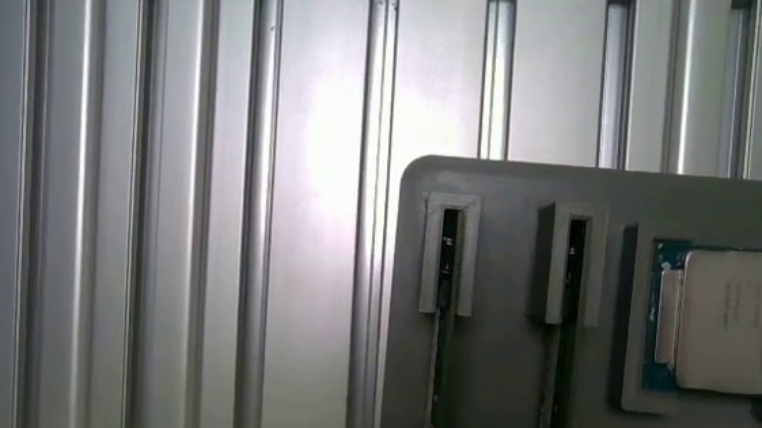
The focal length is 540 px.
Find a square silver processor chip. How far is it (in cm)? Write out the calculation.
Location: (746, 299)
Edges: (737, 393), (750, 251)
Apparent size = √((750 - 737)² + (393 - 251)²) = 143 px
Physical size ≈ 4.3 cm
Distance = focal length × physical size / apparent size = 540 × 4.3 / 143 = 16.2 cm
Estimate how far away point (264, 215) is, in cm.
18.9
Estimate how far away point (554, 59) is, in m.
0.180
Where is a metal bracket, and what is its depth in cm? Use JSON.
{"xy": [439, 201], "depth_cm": 15.3}
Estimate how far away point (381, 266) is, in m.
0.187
